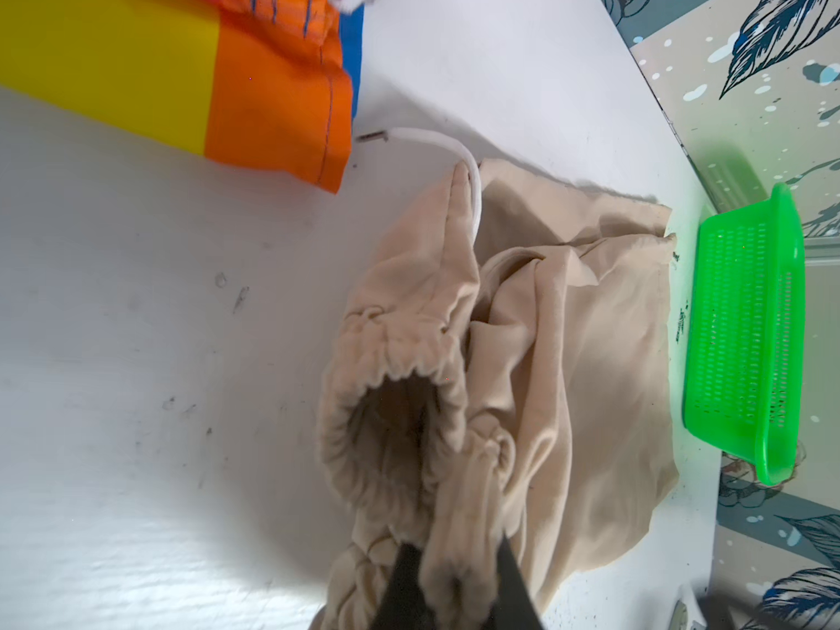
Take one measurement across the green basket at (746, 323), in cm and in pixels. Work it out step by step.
True size ~ 31.1 cm
Edge pixels: (738, 456), (756, 203)
Apparent size = sqrt((756 - 738)**2 + (456 - 203)**2) = 254 px
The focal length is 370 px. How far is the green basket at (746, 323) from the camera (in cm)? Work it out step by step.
Depth = focal length * true size / apparent size = 370 * 31.1 / 254 = 45.3 cm
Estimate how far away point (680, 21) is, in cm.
41.8
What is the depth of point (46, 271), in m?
0.124
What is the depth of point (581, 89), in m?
0.347
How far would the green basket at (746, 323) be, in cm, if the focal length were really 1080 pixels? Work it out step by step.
Depth = focal length * true size / apparent size = 1080 * 31.1 / 254 = 132.2 cm
